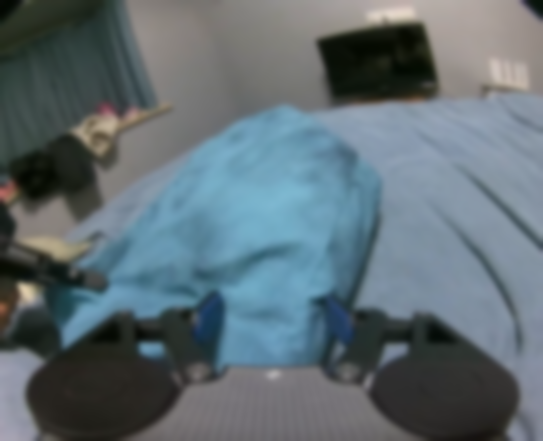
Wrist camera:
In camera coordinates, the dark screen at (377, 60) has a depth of 1.30 meters.
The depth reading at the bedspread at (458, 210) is 0.22 meters.
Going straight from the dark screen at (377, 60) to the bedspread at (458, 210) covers 1.70 meters.
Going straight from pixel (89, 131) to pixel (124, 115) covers 0.35 meters.
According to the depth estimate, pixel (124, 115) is 1.64 meters from the camera.
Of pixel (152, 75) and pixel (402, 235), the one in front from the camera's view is pixel (402, 235).
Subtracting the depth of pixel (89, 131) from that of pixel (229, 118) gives 0.95 meters.
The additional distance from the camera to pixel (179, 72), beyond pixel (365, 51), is 0.58 meters.
